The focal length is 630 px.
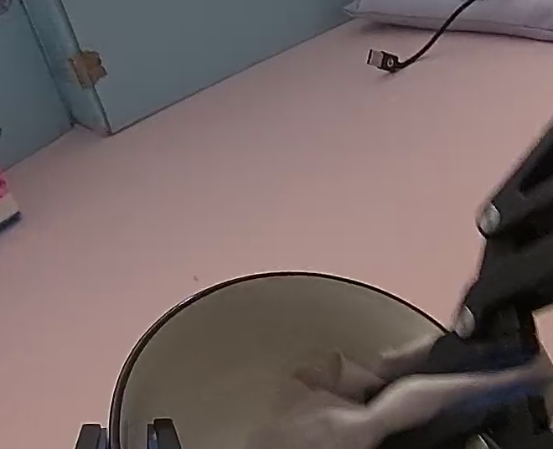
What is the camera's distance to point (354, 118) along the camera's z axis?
0.44 metres

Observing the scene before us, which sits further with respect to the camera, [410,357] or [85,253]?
[85,253]

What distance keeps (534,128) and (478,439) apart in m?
0.29

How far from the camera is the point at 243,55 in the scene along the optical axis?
0.57 m

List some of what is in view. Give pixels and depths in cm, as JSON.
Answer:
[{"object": "counter", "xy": [218, 167], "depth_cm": 42.1}, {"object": "bowl", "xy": [251, 343], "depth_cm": 18.6}]

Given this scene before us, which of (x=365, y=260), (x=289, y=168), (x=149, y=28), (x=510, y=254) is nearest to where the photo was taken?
(x=510, y=254)

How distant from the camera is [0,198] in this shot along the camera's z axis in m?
0.40

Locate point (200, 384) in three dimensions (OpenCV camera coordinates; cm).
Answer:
(-2.1, 4.6, 17.5)

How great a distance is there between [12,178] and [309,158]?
25.6 cm

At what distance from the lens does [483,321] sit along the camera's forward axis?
158mm

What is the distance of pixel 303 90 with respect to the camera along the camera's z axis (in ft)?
1.66

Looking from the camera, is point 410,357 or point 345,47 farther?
point 345,47

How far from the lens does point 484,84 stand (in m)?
0.45

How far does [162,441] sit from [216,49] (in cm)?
47.4

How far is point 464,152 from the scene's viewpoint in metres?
0.37

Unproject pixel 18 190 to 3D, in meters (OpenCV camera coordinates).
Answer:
(-0.202, -0.030, 0.467)

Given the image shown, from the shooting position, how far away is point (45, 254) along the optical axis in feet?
1.23

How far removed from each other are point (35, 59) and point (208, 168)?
0.21 meters
